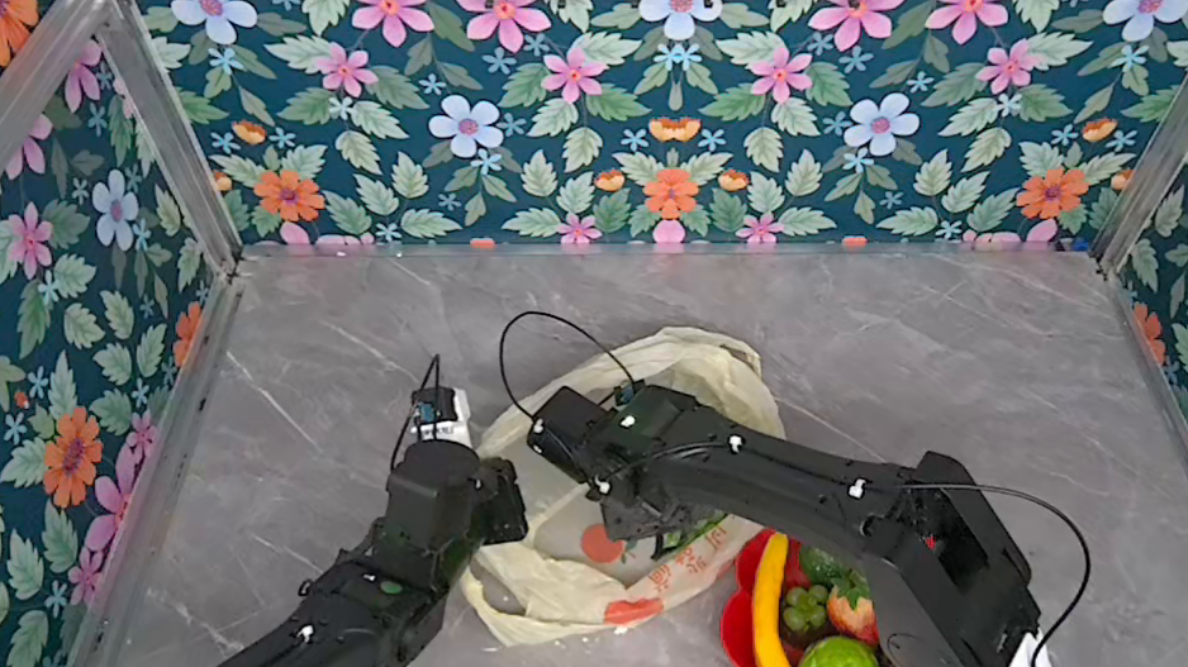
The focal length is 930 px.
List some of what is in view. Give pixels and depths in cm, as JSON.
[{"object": "cream plastic fruit-print bag", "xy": [571, 576], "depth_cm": 87.7}]
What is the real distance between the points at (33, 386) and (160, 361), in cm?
23.0
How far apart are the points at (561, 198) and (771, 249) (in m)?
0.29
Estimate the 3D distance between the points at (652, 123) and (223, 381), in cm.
60.1
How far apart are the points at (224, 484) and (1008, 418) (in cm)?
88.6
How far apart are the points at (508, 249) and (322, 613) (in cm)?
71.5
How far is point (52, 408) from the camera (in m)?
0.93
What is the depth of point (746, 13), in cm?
101.1
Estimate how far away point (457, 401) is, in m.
0.80
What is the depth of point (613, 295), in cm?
118.9
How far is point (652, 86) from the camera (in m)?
1.08
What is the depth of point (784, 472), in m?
0.62
